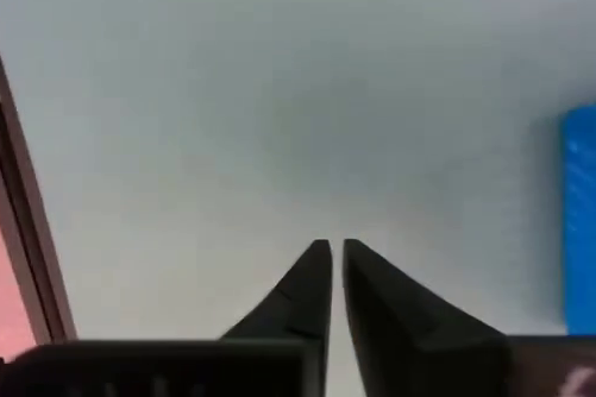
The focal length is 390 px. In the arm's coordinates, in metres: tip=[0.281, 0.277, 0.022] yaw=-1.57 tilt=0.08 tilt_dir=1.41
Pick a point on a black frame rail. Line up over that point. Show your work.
Black frame rail: pixel (1, 162)
Going straight down, the gripper lands at: (345, 224)
Error right in the picture ≈ -0.117 m
Error up in the picture ≈ 0.021 m
Picture right, in the arm's axes = (cos(yaw), sin(yaw)) = (cos(-1.57), sin(-1.57)) = (0.001, -1.000)
Picture up, in the arm's axes = (-sin(yaw), cos(yaw)) = (1.000, 0.001)
Move = error right × picture right + error up × picture up = -0.117 × (0.001, -1.000) + 0.021 × (1.000, 0.001) = (0.021, 0.117) m
New position = tip + move = (0.281, 0.277) + (0.021, 0.117) = (0.302, 0.394) m
Distance to move = √(0.021² + 0.117²) = 0.119 m
Lined up already (within 0.02 m)? 0.119 ≥ 0.02, so no
